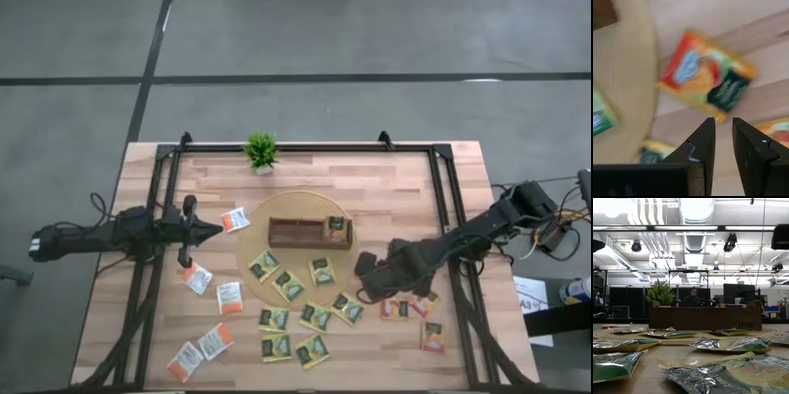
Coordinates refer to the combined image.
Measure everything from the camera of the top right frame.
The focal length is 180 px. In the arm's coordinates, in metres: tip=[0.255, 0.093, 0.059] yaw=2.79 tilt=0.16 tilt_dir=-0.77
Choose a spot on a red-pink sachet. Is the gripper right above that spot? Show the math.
Red-pink sachet: pixel (706, 76)
Where the gripper would land: (731, 96)
Offset right in the picture: about -0.023 m
Offset up in the picture: about 0.019 m
Picture right, in the arm's axes = (cos(yaw), sin(yaw)) = (cos(2.79), sin(2.79)) = (-0.939, 0.344)
Picture up, in the arm's axes = (-sin(yaw), cos(yaw)) = (-0.344, -0.939)
Move = offset right * picture right + offset up * picture up = -0.023 * (-0.939, 0.344) + 0.019 * (-0.344, -0.939) = (0.015, -0.026) m
New position = tip + move = (0.255, 0.093) + (0.015, -0.026) = (0.270, 0.067) m
Length of the move = sqrt(0.015^2 + (-0.026)^2) = 0.030 m
Lined up (within 0.02 m)? 0.030 >= 0.02, so no
